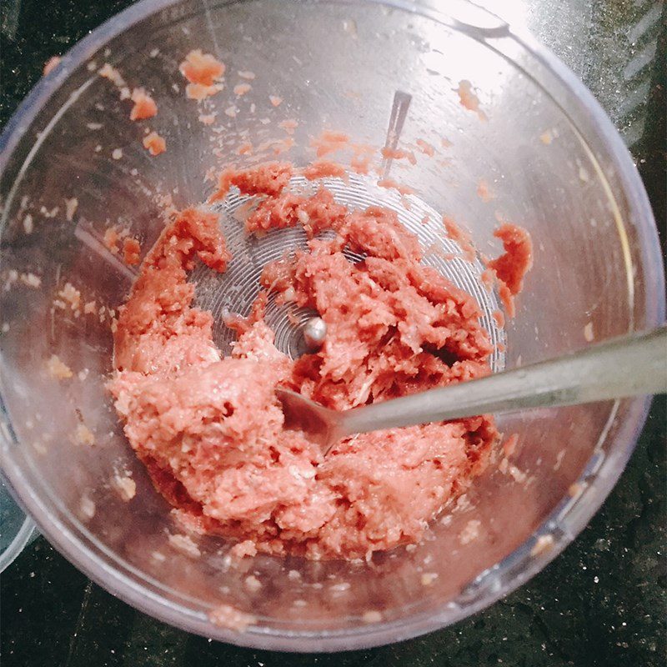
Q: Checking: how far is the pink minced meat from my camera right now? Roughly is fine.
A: Approx. 28 centimetres.
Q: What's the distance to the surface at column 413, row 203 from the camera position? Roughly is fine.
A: Approx. 30 centimetres.
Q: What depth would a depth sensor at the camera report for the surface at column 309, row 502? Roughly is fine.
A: Approx. 26 centimetres.
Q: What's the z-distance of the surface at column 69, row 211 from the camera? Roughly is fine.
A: Approx. 25 centimetres.
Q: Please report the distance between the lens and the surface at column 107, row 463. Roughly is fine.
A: Approx. 26 centimetres.
